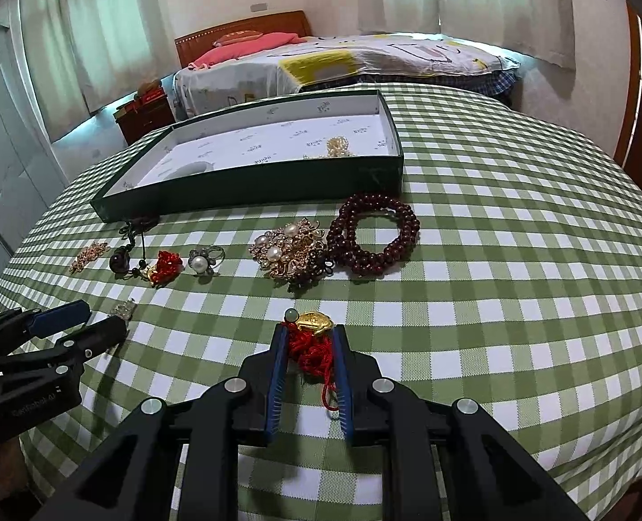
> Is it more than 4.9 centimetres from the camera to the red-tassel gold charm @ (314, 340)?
yep
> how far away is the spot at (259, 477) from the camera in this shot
8.6 centimetres
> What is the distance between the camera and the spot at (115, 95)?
152.3 centimetres
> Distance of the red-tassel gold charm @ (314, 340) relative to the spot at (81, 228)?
36.7 centimetres
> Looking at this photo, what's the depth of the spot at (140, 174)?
31.2 centimetres
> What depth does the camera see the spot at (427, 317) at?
13.2 centimetres
